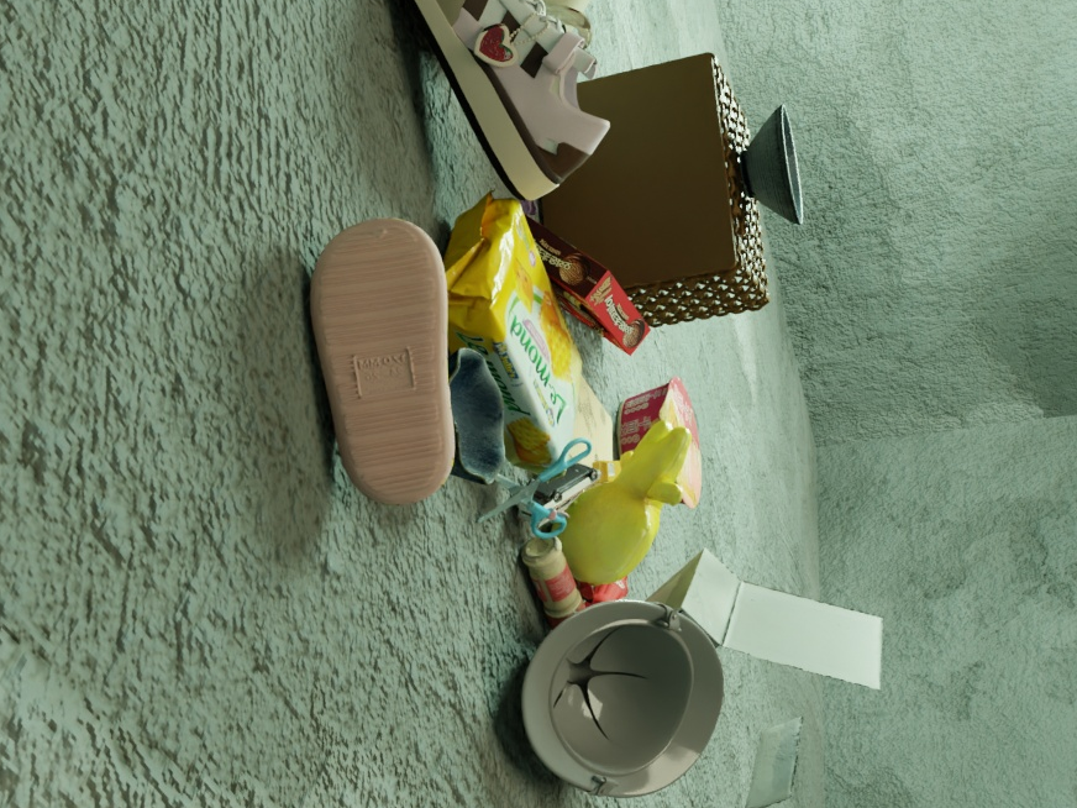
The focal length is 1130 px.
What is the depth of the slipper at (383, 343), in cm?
79.3
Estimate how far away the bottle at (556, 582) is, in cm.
110.8
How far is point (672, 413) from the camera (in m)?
1.481
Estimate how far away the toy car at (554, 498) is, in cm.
111.9
